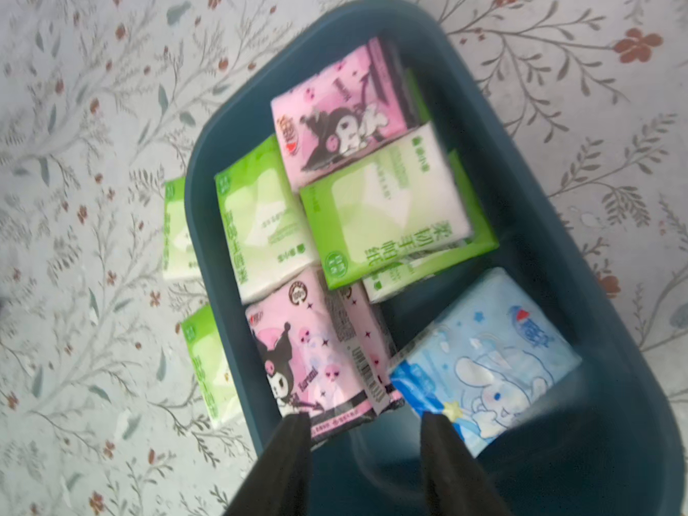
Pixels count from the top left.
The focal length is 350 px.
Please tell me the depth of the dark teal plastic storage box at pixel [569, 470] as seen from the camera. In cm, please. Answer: 16.0
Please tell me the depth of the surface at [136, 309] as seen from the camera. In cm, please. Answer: 32.0
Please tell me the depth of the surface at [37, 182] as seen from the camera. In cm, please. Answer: 40.4
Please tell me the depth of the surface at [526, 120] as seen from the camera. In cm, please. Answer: 18.3
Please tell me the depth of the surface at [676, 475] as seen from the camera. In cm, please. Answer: 10.5
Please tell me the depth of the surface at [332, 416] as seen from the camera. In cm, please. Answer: 16.4
